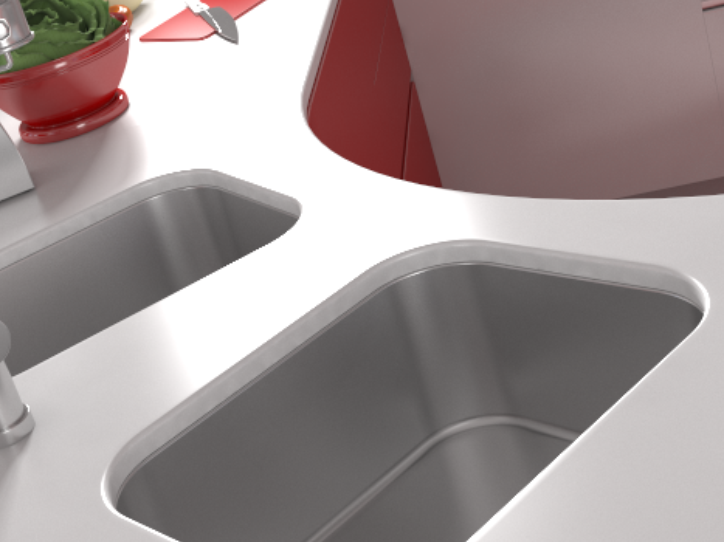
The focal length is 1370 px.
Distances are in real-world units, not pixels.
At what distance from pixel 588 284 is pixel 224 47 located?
102 centimetres

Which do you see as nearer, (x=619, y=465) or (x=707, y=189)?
(x=619, y=465)

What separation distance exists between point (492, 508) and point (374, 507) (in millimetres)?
106

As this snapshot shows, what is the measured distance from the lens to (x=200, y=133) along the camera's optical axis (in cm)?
168

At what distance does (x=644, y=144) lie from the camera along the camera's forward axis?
302 centimetres

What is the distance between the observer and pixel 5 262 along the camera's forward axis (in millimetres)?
1499

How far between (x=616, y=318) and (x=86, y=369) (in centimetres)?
44

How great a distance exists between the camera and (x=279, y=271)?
1252 mm

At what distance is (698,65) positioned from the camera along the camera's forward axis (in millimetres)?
2936

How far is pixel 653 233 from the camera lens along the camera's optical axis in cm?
113

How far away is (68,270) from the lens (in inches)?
60.7

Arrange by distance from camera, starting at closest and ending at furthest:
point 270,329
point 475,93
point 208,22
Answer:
point 270,329, point 208,22, point 475,93

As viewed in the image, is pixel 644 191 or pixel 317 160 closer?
pixel 317 160

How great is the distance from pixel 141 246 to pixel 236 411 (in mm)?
517

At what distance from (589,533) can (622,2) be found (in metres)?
2.22

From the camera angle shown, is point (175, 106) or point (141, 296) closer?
point (141, 296)

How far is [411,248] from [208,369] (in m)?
0.22

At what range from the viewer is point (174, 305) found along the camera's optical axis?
1.24 meters

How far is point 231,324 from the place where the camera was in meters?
1.18

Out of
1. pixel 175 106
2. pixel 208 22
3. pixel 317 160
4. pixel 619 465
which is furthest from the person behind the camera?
pixel 208 22

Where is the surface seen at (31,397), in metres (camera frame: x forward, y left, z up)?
(1.15, 0.28, -0.11)

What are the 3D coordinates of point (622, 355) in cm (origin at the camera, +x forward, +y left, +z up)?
(115, -21, -7)

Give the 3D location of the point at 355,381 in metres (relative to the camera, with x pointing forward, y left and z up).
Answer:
(1.21, 0.01, -0.10)
